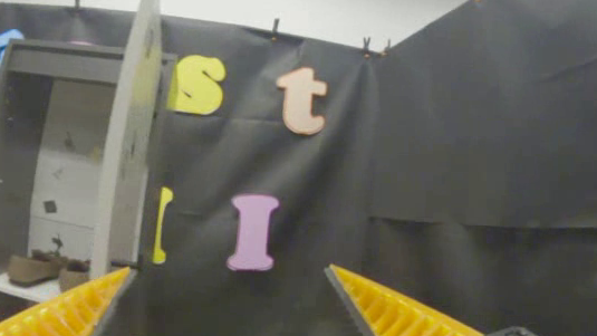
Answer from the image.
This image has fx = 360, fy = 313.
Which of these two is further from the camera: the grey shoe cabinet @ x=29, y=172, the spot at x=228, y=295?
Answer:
the spot at x=228, y=295
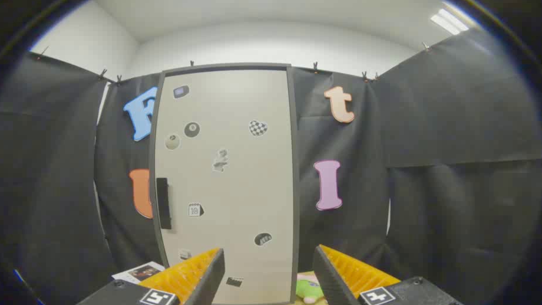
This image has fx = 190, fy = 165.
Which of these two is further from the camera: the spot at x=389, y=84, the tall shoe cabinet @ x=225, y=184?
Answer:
the spot at x=389, y=84
